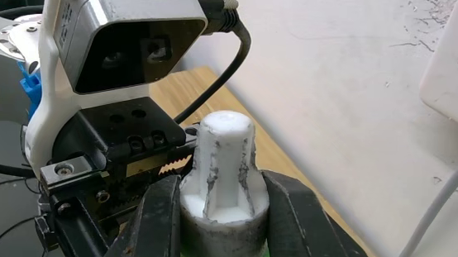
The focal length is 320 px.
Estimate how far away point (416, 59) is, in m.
0.240
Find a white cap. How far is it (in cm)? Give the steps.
Position in the image: (223, 189)
Edges: (180, 192), (267, 192)
Span in pixels = 267 - 180 = 87 px
Actual span ≈ 2.3 cm
Distance = focal length × actual span / span in pixels = 320 × 2.3 / 87 = 8.5 cm
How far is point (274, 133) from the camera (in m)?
0.455
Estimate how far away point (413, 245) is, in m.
0.281
